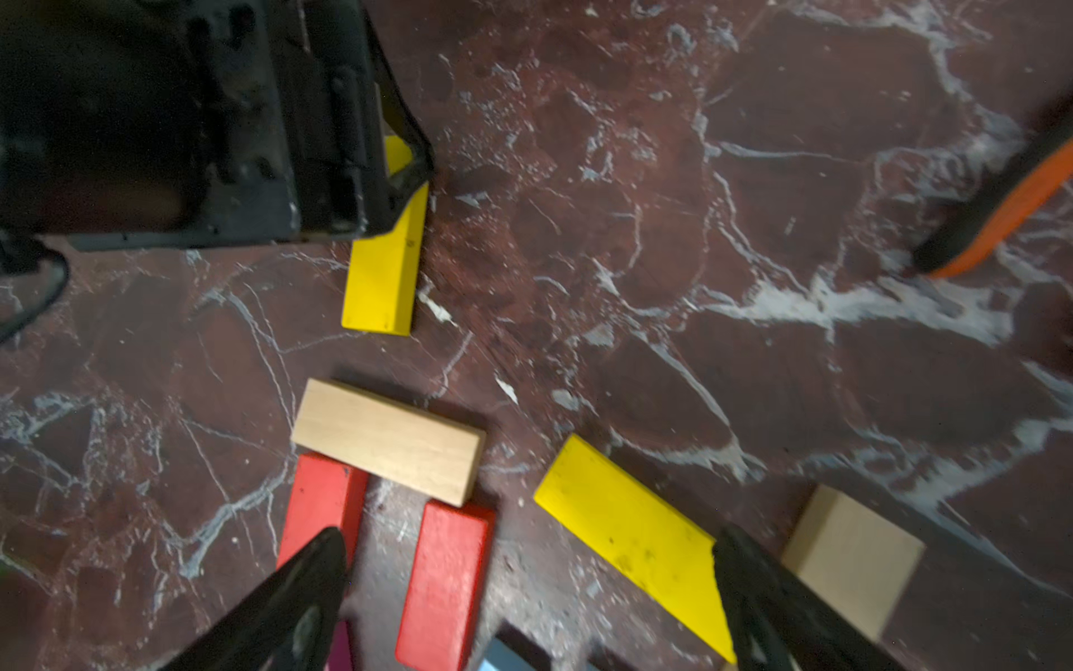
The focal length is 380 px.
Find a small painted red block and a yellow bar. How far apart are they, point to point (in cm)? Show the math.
Small painted red block: pixel (456, 529), depth ≈ 16.1 cm
Yellow bar: pixel (590, 495), depth ≈ 15.3 cm
Offset in the image plane ≈ 5.9 cm
Depth offset = 16.1 − 15.3 = 0.8 cm
Straight-line distance = √(offset in the image plane² + depth offset²) = √(5.9² + 0.8²) = 6.0 cm
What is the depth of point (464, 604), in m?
0.16
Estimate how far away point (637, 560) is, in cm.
14.7
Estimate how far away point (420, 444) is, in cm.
16.8
